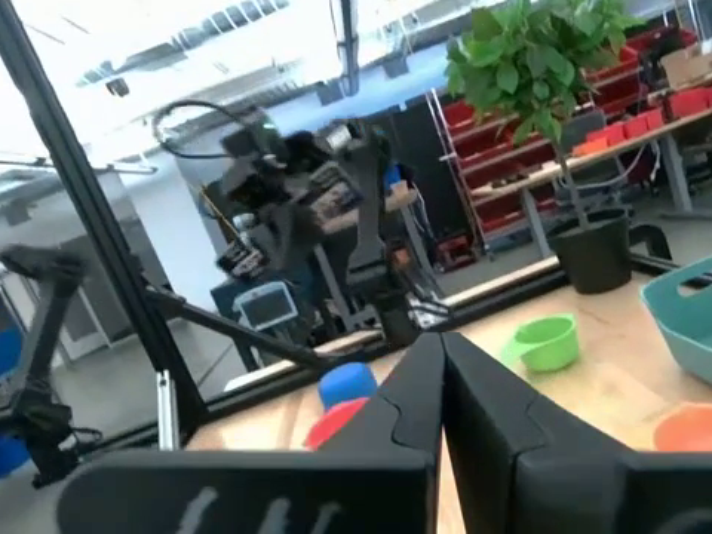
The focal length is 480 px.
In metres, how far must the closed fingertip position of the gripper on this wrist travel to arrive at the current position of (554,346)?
0.44

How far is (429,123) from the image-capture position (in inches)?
172.89

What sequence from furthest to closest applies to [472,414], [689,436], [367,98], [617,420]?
[367,98]
[617,420]
[689,436]
[472,414]

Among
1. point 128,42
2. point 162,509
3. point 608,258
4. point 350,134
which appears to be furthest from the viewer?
point 128,42

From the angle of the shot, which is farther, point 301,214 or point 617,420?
point 301,214

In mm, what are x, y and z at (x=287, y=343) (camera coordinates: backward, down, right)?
(-765, 120, -107)

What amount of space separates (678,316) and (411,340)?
0.40m

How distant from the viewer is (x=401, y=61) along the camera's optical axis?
15.391ft

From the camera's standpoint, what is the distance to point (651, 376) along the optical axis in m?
0.43

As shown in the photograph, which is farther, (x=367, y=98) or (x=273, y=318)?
(x=367, y=98)

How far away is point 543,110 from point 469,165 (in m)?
3.76

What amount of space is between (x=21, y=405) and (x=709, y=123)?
398.5 centimetres

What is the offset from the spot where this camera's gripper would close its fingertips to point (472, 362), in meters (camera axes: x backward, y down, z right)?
(0.021, -0.002, 0.003)

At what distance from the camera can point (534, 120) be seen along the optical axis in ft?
1.97

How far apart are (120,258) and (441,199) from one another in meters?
3.91

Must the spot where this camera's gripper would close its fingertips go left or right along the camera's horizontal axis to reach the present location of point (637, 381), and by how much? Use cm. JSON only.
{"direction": "right", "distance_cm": 24.6}

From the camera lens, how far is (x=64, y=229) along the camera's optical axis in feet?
15.21

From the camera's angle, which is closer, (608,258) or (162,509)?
(162,509)

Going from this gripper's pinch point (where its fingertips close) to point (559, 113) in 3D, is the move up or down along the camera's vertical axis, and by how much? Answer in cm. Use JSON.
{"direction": "up", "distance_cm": 22.0}

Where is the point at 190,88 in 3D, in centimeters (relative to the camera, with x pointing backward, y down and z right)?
(-452.7, -164.6, -151.3)

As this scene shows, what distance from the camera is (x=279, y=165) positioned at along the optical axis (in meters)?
0.58

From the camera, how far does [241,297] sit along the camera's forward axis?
2.93m

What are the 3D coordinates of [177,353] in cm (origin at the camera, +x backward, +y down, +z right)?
(-77.2, 13.6, -27.9)

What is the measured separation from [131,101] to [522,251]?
3.66 metres

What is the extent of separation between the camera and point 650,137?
304.5cm

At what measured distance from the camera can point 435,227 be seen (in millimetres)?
4456

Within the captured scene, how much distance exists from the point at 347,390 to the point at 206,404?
1.080ft
